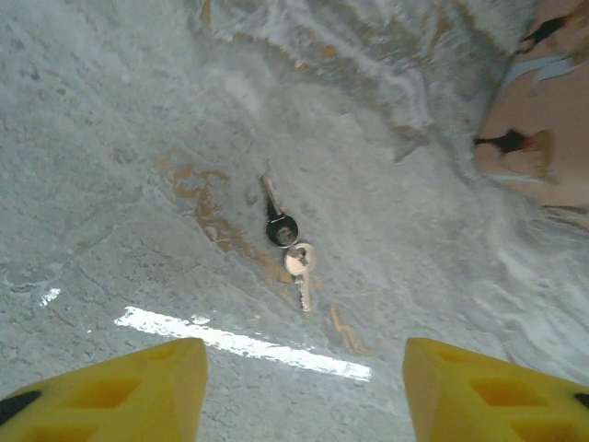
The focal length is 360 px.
As far as I can tell, the point at (454, 334) is 18 centimetres from the camera.
The camera depth at the point at (504, 16) is 15 centimetres.
A string stretched from the point at (191, 15) to the point at (255, 105) would measure 4 centimetres.
The estimated depth of the point at (393, 26) from the camera is 14 centimetres.
The camera sees the point at (191, 15) at a depth of 12 centimetres.
The z-distance from the camera to the point at (553, 161) is 12 centimetres.
The camera depth at the point at (352, 13) is 14 centimetres.
